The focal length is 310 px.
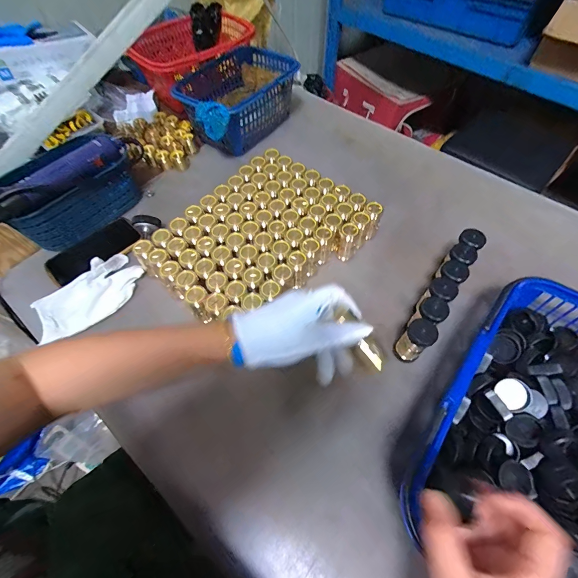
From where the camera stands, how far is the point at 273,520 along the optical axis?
34.5 cm

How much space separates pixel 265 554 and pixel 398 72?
1774mm

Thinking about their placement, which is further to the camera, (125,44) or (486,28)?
(486,28)

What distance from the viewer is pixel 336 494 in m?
0.35

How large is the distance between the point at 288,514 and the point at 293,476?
0.04 meters

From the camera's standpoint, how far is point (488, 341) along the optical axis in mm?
353

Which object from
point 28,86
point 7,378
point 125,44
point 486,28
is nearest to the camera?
point 7,378

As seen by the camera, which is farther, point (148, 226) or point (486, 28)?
point (486, 28)

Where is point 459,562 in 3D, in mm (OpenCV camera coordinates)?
(109, 176, 199)

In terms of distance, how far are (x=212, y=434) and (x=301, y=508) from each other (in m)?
0.13

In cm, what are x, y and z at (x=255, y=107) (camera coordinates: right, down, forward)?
(-6.5, -35.2, 59.9)

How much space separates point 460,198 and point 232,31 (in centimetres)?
71.5

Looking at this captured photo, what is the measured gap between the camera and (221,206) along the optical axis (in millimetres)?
503

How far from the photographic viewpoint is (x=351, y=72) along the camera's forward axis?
1327 millimetres

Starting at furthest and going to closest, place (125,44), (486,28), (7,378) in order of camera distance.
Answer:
(486,28)
(125,44)
(7,378)

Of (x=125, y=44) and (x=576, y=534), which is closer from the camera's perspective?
(x=576, y=534)

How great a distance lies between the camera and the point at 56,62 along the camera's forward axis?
66.9 centimetres

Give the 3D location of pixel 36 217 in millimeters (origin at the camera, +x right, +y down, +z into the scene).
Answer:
(-387, -109, 473)

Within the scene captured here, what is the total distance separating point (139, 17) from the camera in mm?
465

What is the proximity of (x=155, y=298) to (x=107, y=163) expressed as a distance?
0.828 feet

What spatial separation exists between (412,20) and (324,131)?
89.8cm

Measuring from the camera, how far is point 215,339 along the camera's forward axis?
0.946 feet

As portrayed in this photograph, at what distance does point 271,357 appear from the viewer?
27.7 cm
